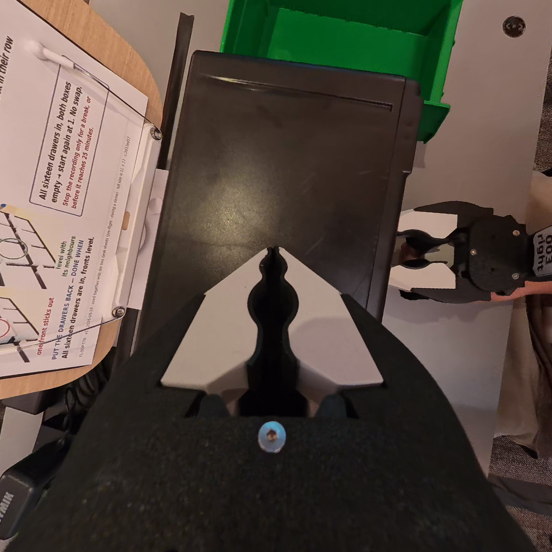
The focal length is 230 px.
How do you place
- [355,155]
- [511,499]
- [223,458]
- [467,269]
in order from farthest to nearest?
1. [511,499]
2. [467,269]
3. [355,155]
4. [223,458]

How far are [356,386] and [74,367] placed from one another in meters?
0.276

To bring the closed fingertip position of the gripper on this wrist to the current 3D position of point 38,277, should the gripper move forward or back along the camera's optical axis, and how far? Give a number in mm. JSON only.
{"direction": "forward", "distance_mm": 44}

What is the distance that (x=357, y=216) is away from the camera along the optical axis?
153 millimetres

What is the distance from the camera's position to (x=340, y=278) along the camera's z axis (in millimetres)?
153

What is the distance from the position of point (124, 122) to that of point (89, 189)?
0.077m

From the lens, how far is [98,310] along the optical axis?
0.233 meters

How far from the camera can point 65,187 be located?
202 mm

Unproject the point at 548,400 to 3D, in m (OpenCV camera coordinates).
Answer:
(0.464, 0.213, 0.395)

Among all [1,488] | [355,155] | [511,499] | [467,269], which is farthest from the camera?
[511,499]

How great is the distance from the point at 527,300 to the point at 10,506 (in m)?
0.799

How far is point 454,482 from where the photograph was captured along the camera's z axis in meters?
0.046

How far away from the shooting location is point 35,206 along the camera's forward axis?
18.9 cm

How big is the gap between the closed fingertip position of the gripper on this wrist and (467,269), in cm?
19.2

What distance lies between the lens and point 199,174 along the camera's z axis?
0.515 feet

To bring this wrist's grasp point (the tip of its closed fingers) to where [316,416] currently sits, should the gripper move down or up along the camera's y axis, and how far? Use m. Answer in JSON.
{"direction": "down", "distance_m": 0.049}

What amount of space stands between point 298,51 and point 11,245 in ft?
1.513

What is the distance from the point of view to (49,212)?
0.196 metres

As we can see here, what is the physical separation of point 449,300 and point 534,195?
400 millimetres

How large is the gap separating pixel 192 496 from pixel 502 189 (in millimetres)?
521

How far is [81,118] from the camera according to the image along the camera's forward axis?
205 millimetres

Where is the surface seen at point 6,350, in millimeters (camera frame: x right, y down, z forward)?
(-207, 57, 178)

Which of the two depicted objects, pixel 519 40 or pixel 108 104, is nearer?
pixel 108 104

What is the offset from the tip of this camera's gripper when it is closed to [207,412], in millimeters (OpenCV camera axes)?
(-17, 48, -96)

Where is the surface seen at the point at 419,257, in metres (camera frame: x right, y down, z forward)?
(0.166, -0.021, 0.269)

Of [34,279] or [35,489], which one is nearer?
[34,279]

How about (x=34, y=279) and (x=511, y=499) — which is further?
(x=511, y=499)
